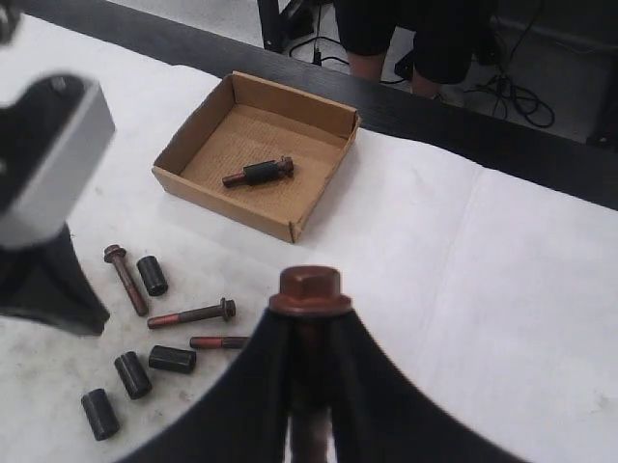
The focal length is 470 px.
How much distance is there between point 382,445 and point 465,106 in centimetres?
155.8

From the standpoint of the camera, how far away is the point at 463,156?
505mm

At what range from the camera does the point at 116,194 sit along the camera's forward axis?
489 mm

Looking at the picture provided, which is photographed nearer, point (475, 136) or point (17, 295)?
point (17, 295)

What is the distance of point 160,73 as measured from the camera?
585 millimetres

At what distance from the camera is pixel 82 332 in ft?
0.918

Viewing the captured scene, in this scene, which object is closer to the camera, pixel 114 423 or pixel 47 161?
pixel 47 161

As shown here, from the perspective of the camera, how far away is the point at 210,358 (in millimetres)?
397

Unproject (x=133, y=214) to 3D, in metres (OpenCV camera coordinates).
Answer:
(-0.175, 0.005, 0.475)

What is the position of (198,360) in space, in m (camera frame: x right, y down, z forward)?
(-0.092, 0.126, 0.396)

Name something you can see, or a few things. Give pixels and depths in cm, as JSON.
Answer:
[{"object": "box", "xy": [319, 116], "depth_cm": 51.7}, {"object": "bolt", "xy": [309, 289], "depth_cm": 11.0}]

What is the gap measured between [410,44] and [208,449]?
5.762 ft

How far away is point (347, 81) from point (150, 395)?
1.322ft

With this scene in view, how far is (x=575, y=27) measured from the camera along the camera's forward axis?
1.638m

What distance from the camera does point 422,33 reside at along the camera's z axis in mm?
1021

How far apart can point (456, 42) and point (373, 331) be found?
0.788 meters

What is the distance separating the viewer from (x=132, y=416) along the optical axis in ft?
1.228

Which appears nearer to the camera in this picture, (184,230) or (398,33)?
(184,230)
